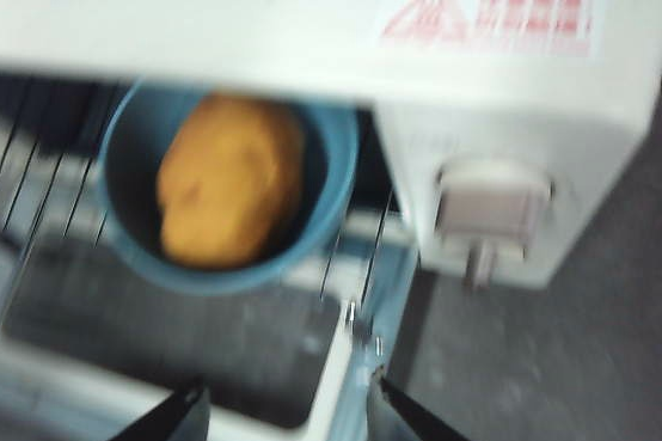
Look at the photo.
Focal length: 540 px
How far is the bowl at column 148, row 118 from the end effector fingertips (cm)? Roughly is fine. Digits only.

18

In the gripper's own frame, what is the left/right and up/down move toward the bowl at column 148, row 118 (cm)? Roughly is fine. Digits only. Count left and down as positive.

+7, -5

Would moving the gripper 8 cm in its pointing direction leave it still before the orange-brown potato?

yes

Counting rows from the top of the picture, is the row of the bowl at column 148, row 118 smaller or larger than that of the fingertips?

smaller

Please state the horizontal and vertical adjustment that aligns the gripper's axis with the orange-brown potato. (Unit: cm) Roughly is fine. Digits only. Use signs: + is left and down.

+2, -4

